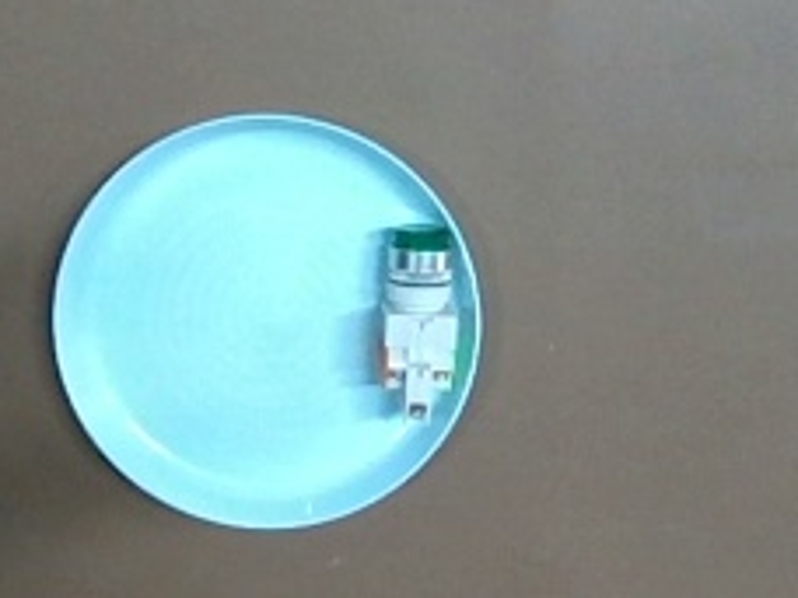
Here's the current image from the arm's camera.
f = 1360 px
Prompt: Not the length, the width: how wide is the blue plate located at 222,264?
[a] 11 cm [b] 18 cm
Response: b

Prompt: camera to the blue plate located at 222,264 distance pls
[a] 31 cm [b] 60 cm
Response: b

